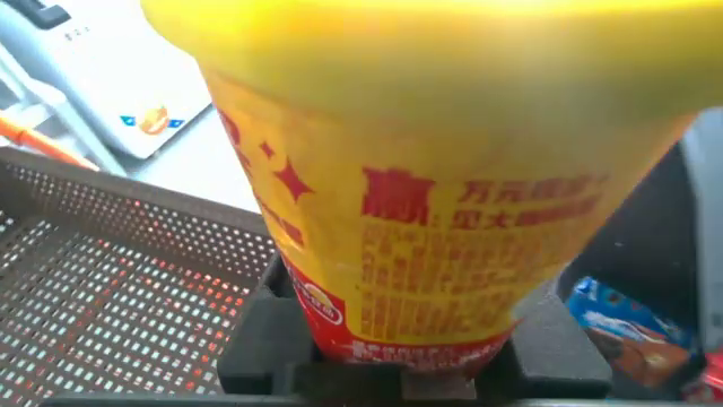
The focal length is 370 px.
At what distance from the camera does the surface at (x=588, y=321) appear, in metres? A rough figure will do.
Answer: 0.53 m.
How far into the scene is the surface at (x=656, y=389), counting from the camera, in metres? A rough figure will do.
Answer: 0.50 m.
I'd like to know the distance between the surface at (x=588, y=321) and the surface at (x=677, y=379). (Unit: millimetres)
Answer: 120 mm.
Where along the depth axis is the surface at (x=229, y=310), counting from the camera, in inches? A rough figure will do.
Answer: 13 in.
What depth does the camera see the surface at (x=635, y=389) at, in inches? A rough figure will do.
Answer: 20 in.
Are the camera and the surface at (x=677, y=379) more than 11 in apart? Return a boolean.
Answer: True
